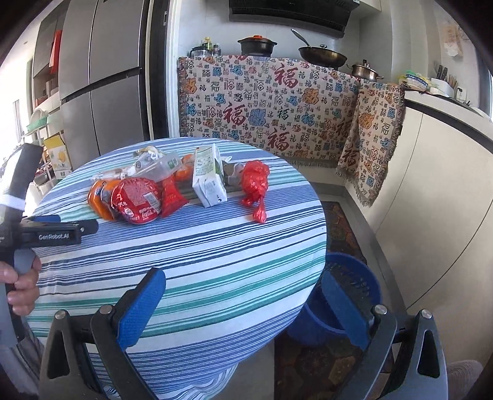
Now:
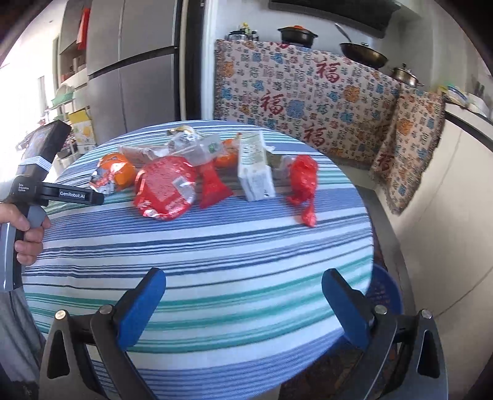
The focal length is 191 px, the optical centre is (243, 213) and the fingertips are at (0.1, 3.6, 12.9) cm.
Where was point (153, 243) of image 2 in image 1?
[126, 250]
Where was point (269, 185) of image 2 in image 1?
[221, 191]
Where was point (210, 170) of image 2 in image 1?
[171, 184]
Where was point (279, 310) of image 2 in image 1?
[233, 295]
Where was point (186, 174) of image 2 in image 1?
[150, 188]
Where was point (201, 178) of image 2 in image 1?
[163, 191]
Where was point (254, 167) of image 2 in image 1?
[205, 176]
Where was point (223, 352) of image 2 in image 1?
[187, 333]
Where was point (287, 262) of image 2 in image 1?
[239, 254]
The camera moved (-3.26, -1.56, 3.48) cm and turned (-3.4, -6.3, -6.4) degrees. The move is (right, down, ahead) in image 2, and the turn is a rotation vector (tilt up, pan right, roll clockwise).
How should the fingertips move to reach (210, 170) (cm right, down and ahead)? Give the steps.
Same point in image 1: (171, 184)
Lens distortion: too large to triangulate
Depth by eye ≈ 26.7 cm
Right of the camera = (x − centre x) × depth ÷ focal length = (210 − 243) × 26.7 ÷ 191 = -4.6 cm
Down from the camera = (y − centre y) × depth ÷ focal length = (170 − 213) × 26.7 ÷ 191 = -6.0 cm
Offset = (right, down, depth) − fingertips = (-4.6, -6.0, 26.7) − (0.1, 3.6, 12.9) = (-4.7, -9.6, 13.8) cm
Between the fingers? no
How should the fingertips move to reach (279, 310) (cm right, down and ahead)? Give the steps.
Same point in image 1: (233, 295)
Lens distortion: too large to triangulate
Depth by eye ≈ 15.8 cm
Right of the camera ≈ 3.4 cm
Down from the camera ≈ 9.1 cm
Offset = (right, down, depth) − fingertips = (3.4, 9.1, 15.8) − (0.1, 3.6, 12.9) = (3.3, 5.5, 2.9) cm
Between the fingers? no
